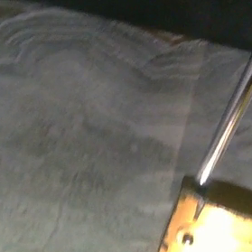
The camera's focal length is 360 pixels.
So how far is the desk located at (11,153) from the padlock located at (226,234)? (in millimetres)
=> 66
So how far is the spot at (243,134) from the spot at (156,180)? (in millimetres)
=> 33
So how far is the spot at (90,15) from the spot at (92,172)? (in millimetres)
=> 48
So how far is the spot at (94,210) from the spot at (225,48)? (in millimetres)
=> 67
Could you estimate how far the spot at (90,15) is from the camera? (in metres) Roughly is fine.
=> 0.11
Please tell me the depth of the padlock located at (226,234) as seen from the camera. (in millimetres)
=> 87
